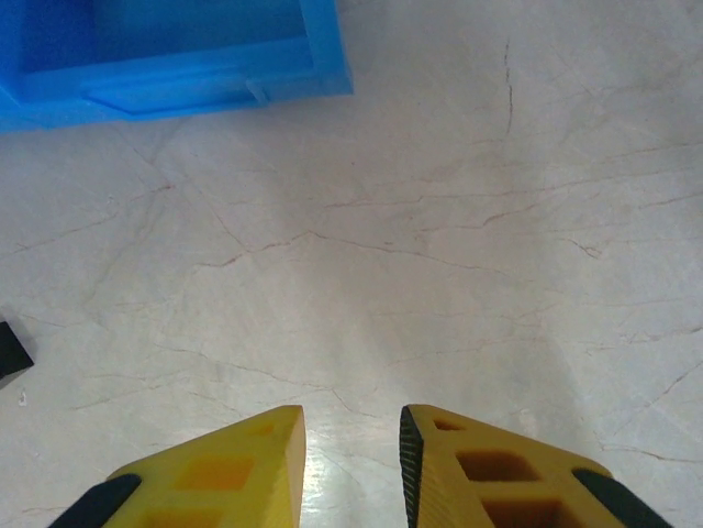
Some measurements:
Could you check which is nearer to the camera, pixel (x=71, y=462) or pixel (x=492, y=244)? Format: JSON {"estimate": "pixel (x=492, y=244)"}
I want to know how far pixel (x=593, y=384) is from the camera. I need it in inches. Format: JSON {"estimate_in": 8.7}
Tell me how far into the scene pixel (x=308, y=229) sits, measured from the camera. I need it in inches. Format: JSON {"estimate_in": 9.1}
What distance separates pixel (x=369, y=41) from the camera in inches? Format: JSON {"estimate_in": 8.6}
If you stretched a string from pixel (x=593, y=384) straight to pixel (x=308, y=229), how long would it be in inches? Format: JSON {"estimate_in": 6.6}
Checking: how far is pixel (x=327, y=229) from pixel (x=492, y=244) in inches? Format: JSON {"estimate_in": 3.4}
